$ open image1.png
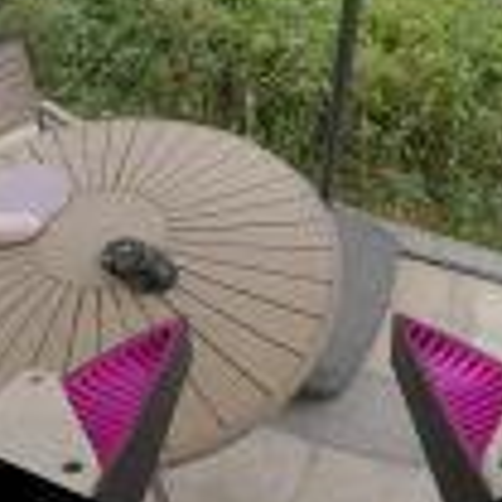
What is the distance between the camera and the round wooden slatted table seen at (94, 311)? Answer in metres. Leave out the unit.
0.593
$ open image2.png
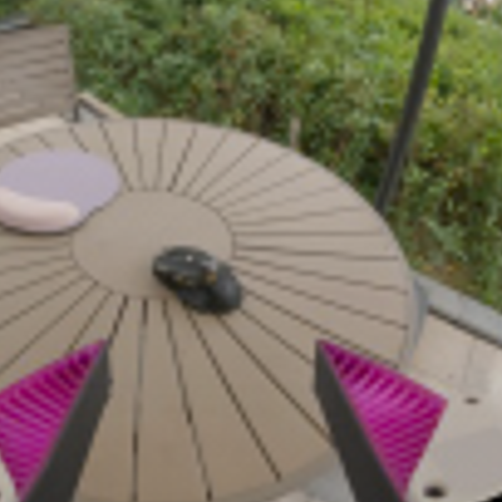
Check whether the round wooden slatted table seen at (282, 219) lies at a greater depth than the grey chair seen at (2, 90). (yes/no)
No.
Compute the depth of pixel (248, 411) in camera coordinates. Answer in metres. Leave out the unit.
0.461
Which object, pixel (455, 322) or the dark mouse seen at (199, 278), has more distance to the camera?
pixel (455, 322)
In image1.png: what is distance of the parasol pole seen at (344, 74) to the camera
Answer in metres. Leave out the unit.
1.095
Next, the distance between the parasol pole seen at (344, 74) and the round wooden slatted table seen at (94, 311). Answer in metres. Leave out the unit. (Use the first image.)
0.918
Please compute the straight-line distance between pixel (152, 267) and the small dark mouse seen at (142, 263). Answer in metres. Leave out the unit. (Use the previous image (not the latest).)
0.017
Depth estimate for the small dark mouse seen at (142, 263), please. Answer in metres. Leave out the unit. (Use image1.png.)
0.621
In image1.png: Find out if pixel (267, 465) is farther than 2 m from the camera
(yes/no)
No.
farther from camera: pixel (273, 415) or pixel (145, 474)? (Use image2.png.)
pixel (273, 415)
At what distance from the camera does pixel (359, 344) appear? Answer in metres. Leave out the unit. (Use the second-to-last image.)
1.404
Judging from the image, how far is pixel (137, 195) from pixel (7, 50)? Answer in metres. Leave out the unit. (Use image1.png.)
0.904
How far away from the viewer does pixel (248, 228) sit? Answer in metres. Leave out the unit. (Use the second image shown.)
0.697
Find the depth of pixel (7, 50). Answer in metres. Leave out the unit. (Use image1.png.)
1.145
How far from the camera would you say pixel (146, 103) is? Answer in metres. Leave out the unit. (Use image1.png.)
2.355
